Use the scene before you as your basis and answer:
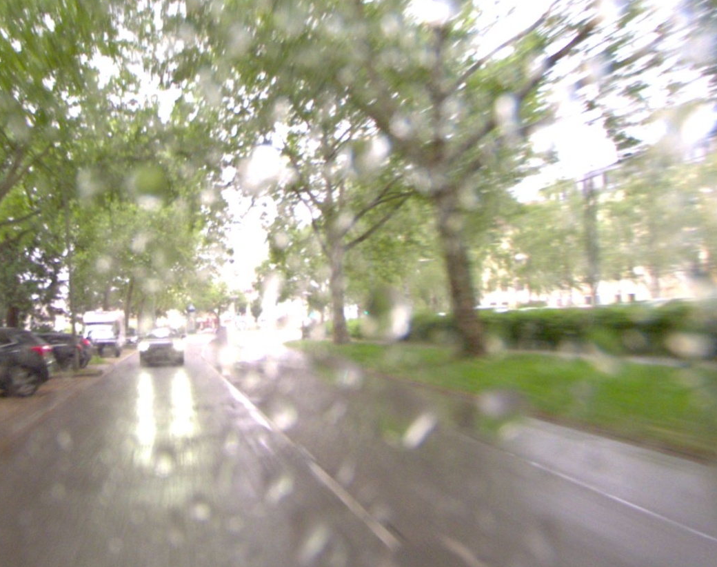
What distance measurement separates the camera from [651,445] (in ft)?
30.1

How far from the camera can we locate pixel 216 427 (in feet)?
33.0

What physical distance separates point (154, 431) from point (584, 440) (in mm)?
6101

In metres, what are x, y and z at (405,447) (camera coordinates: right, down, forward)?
(0.54, 2.25, 9.01)

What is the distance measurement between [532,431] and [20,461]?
26.8 ft

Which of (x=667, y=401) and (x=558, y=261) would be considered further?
(x=558, y=261)

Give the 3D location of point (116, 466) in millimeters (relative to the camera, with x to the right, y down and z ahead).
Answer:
(-2849, 2175, 6892)

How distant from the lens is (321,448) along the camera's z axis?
8.62 meters

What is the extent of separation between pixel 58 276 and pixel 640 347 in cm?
4410

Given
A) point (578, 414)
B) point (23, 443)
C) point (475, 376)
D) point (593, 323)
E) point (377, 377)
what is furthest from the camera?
point (593, 323)

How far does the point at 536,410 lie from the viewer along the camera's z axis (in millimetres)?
11705

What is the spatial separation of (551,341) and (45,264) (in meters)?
38.9

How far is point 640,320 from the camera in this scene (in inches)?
868

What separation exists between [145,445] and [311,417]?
4.01 metres

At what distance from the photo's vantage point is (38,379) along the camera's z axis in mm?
12924

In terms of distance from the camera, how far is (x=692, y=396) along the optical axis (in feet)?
42.0

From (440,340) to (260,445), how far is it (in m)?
27.1

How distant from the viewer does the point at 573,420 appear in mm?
10666

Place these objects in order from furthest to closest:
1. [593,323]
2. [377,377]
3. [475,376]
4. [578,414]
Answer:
1. [593,323]
2. [377,377]
3. [475,376]
4. [578,414]

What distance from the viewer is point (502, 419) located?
470 inches

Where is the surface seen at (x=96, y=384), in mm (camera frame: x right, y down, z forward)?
(-7597, 2903, 16918)

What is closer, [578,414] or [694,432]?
[694,432]

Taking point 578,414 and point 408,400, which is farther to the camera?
point 408,400
